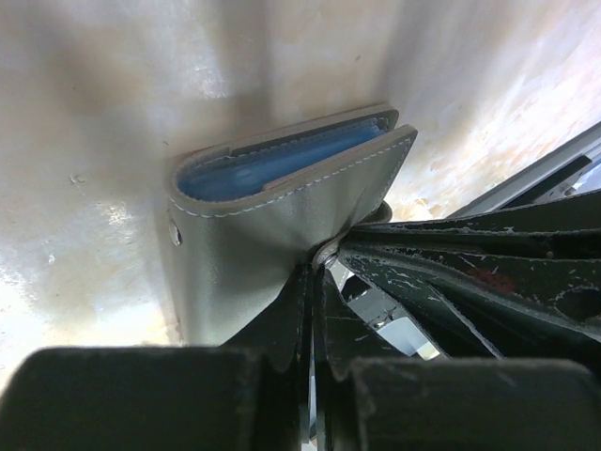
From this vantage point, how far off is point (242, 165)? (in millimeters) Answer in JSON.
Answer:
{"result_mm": 100}
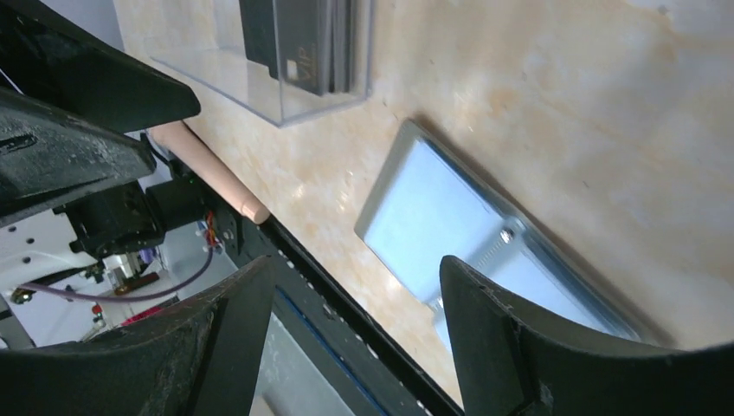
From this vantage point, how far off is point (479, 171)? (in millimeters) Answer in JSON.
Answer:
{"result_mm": 189}
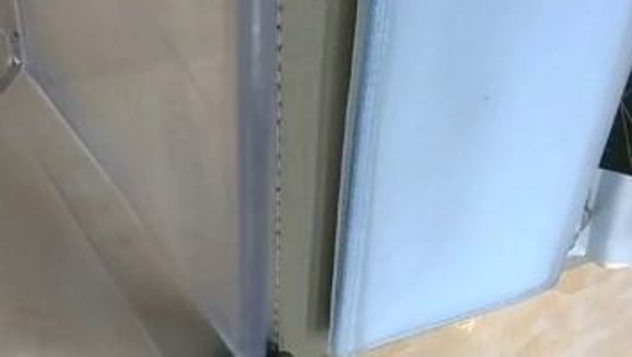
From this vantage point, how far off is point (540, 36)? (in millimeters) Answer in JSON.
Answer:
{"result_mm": 134}
